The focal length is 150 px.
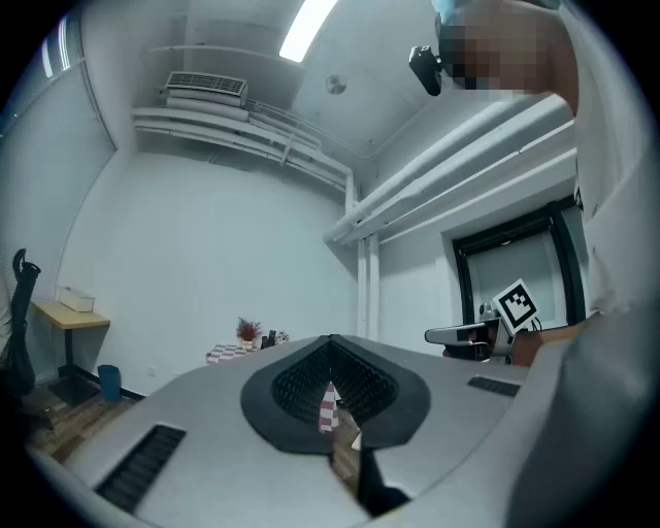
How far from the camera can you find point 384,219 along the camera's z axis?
135.0cm

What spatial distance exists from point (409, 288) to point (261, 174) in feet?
6.807

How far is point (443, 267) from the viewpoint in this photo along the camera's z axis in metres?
1.088

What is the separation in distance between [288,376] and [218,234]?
164.9 centimetres

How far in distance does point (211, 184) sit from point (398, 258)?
2.149 m

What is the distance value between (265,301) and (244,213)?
92.5 cm

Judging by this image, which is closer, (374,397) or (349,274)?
(374,397)

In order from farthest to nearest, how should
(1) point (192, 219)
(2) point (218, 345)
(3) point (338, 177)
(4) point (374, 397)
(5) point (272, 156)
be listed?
(3) point (338, 177) → (5) point (272, 156) → (1) point (192, 219) → (2) point (218, 345) → (4) point (374, 397)

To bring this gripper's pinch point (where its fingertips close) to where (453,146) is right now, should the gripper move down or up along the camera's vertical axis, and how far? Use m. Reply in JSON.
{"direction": "up", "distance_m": 0.717}

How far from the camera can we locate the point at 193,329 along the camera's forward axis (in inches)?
40.13

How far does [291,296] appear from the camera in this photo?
1533 millimetres

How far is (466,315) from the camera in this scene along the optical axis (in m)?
1.013

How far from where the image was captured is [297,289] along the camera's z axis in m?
1.583

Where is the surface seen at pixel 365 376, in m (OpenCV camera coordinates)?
(0.019, 0.060, 0.070)

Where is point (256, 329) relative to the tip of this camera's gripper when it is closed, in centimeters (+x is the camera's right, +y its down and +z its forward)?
(-63.3, 52.5, 110.3)

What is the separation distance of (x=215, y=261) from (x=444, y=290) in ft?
6.453

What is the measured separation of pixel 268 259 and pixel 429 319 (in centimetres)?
156.9

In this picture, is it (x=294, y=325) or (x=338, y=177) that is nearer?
(x=294, y=325)

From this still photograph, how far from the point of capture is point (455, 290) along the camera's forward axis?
1.055 meters

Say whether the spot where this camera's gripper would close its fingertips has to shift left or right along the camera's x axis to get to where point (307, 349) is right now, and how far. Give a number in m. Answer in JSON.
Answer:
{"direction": "left", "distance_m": 0.021}

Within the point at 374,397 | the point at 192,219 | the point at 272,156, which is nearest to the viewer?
the point at 374,397

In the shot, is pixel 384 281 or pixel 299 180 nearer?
pixel 384 281

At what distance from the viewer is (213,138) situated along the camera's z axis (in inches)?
45.60

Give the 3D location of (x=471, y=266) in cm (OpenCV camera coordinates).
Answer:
(126.4, 3.7, 109.7)

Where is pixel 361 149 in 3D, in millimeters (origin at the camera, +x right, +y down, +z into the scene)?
(445, -1558, 1840)

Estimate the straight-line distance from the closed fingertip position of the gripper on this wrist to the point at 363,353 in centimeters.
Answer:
3.2

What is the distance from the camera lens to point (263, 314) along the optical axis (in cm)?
135.9
